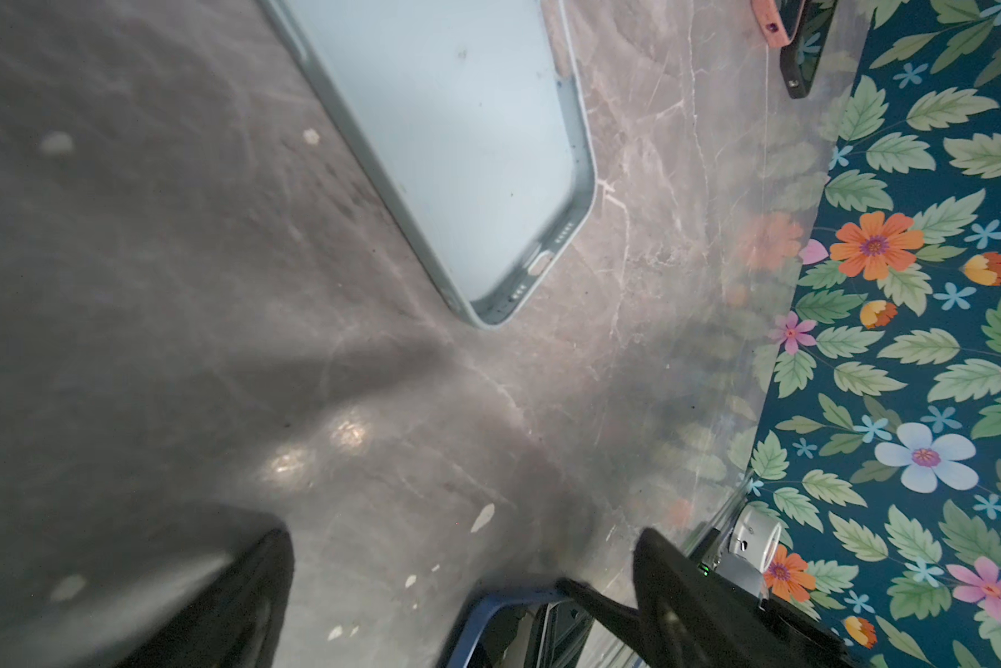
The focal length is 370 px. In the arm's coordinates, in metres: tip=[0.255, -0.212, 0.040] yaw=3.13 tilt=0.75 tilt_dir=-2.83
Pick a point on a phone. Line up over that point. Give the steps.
Phone: pixel (799, 57)
Where the gripper would land: (394, 491)
Gap right in the picture ~ 0.347 m
Gap up in the picture ~ 0.195 m
Picture right, in the arm's axes = (cos(yaw), sin(yaw)) = (cos(3.13), sin(3.13)) = (-1.000, 0.012)
Picture up, in the arm's axes = (-sin(yaw), cos(yaw)) = (-0.012, -1.000)
Move = gap right * picture right + gap up * picture up = 0.347 * (-1.000, 0.012) + 0.195 * (-0.012, -1.000) = (-0.349, -0.191) m
Goal = tip + move = (0.255, -0.212) + (-0.349, -0.191) = (-0.094, -0.403) m
Length of the move = sqrt((-0.349)**2 + (-0.191)**2) = 0.398 m
Already lined up (within 0.02 m)? 0.398 >= 0.02, so no
